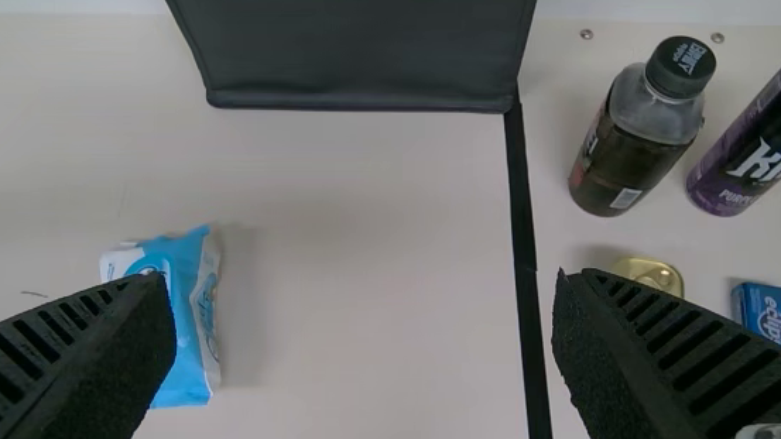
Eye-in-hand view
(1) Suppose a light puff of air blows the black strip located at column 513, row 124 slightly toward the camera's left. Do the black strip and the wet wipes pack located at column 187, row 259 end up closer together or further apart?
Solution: closer together
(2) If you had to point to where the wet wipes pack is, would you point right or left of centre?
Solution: left
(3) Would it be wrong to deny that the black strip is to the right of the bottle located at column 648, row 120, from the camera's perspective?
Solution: no
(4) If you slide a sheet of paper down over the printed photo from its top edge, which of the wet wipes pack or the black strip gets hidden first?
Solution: the black strip
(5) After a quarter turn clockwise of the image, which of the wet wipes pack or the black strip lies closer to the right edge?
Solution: the black strip
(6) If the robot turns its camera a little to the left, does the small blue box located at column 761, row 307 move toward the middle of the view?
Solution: no
